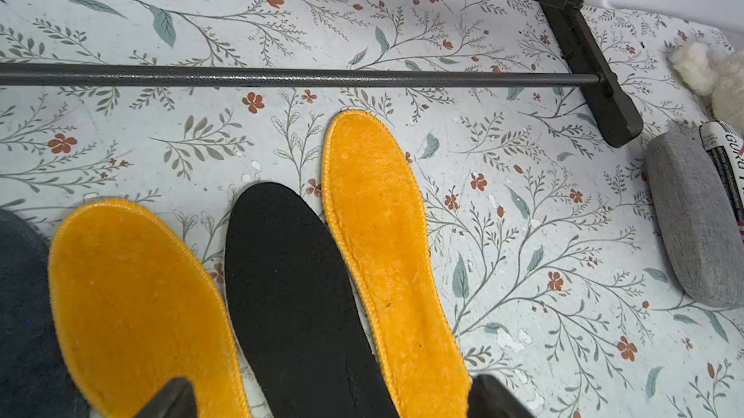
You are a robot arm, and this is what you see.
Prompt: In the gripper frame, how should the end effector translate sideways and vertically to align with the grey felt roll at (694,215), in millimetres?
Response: right 312 and down 85

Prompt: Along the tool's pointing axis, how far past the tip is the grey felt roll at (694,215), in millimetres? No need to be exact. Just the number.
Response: 221

